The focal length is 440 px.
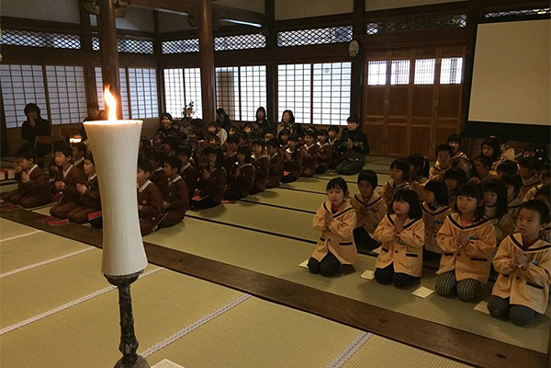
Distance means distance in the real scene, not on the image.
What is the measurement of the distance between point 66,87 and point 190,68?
3.44m

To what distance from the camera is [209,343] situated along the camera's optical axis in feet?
8.42

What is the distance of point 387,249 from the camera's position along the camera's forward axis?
11.4ft

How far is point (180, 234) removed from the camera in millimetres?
4695

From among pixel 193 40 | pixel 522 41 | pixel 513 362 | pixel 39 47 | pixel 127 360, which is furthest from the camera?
pixel 193 40

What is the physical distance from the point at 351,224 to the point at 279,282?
0.74 metres

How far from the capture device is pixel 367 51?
376 inches

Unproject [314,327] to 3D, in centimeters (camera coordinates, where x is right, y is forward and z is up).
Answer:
(24, 273, -89)

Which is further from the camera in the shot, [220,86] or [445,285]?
[220,86]

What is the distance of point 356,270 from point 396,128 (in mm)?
6504

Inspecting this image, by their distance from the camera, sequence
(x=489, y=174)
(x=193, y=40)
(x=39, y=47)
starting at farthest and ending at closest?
(x=193, y=40) > (x=39, y=47) > (x=489, y=174)

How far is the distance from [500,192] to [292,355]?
2.09 meters

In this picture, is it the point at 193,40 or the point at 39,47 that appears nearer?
the point at 39,47

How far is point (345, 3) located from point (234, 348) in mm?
8799

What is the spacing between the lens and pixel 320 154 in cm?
823

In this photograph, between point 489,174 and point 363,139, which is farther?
point 363,139

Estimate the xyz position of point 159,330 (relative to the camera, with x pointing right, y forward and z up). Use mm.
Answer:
(-722, 2721, -911)

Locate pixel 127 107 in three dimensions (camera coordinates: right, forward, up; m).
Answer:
(-4.34, 12.82, 2.25)

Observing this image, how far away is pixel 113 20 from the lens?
714 cm

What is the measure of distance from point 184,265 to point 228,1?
8618 millimetres

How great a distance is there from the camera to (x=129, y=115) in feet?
42.3

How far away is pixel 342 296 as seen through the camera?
10.3ft

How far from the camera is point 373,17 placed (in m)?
9.26
